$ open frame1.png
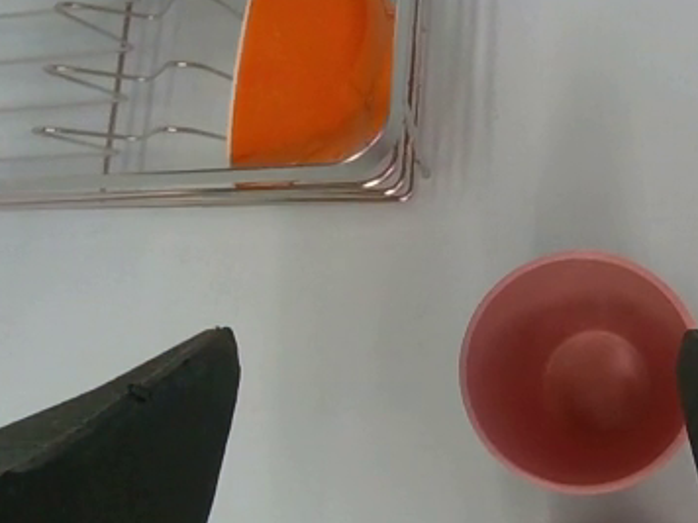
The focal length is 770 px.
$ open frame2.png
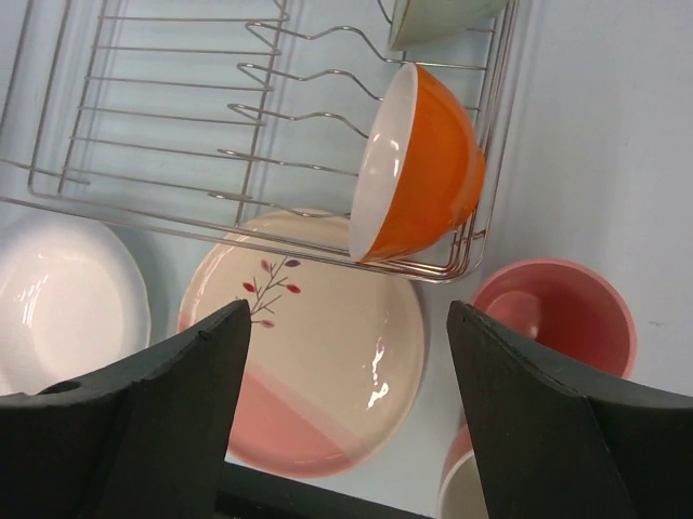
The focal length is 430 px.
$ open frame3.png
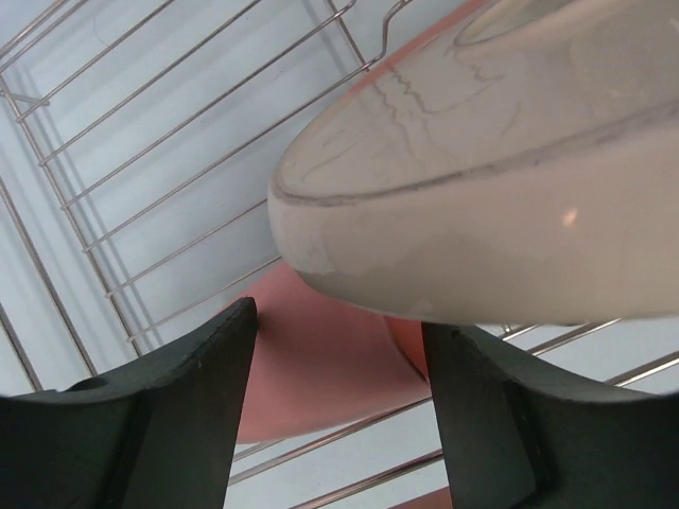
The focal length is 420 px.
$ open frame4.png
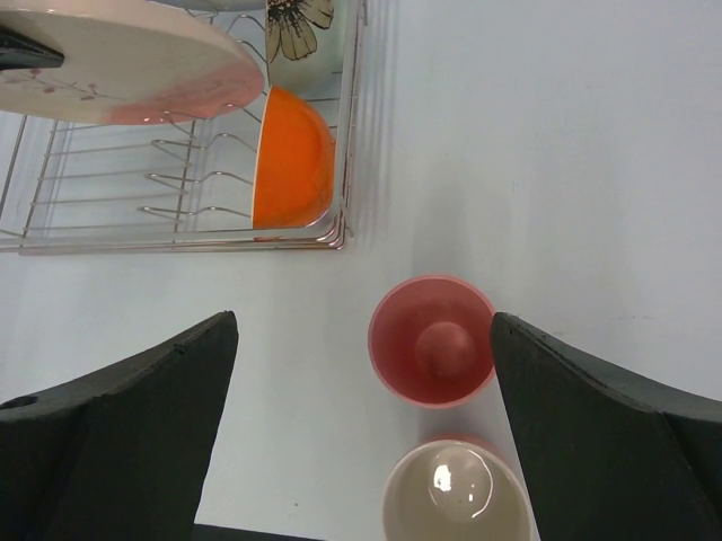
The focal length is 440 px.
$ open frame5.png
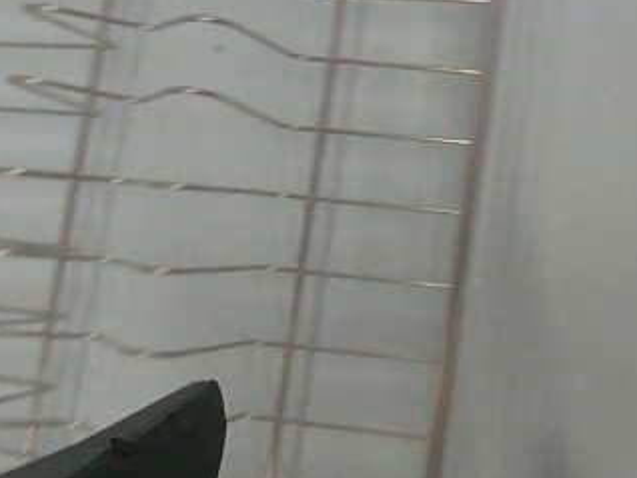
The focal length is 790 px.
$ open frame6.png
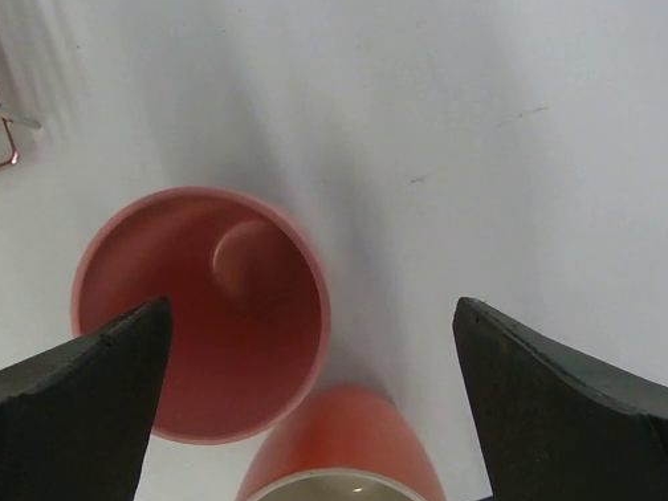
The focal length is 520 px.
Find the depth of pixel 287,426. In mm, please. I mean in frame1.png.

382

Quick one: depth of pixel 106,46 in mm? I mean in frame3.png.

252

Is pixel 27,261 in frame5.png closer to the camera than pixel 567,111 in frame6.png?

No.

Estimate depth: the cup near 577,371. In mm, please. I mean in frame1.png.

334

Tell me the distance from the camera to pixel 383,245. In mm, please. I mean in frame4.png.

389

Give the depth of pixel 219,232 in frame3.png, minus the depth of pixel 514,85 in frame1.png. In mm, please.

-126

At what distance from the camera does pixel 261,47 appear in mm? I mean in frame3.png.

231

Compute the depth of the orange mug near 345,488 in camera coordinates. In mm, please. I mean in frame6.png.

251

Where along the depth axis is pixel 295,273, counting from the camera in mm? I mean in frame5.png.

351

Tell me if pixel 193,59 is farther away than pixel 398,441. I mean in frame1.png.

Yes.

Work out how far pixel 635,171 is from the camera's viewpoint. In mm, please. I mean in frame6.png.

241

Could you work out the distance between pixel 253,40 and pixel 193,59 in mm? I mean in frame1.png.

185

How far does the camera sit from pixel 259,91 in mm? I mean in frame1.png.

283

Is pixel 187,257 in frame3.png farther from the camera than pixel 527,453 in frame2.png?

Yes.

